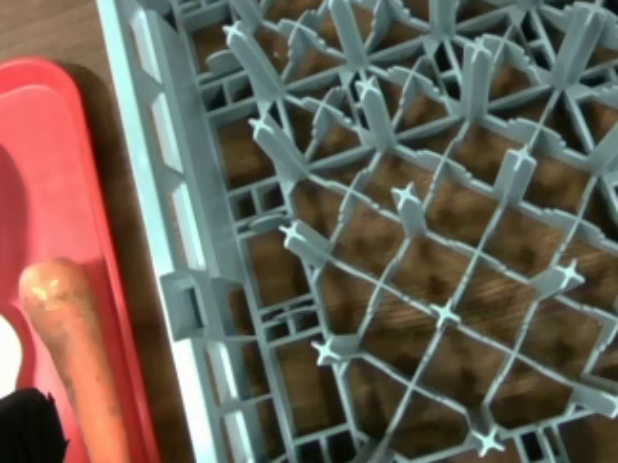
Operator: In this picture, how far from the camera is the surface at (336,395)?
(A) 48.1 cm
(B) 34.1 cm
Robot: (B)
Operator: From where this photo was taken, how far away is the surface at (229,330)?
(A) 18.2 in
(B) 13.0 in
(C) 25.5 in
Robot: (B)
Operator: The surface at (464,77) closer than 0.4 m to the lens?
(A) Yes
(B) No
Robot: (A)
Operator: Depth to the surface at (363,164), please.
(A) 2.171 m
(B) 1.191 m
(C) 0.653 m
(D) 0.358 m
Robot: (D)
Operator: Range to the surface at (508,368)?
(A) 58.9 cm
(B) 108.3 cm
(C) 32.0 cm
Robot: (C)
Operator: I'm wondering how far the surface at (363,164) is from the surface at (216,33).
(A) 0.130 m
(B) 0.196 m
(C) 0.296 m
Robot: (A)
